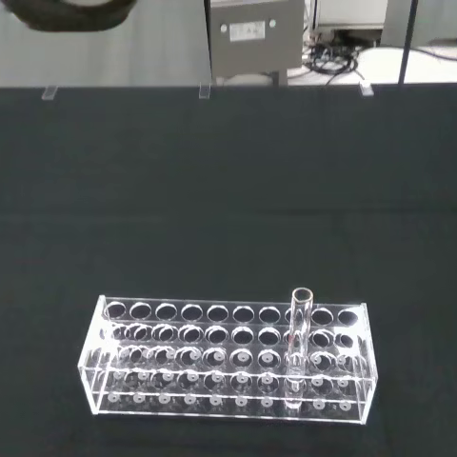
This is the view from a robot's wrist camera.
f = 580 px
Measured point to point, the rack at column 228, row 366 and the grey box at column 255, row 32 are 158.7 cm apart.
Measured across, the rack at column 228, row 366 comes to 10.4 cm.
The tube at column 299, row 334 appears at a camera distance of 47.4 cm.
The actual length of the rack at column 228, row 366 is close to 24.7 cm.
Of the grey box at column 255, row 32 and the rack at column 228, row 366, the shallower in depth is the rack.
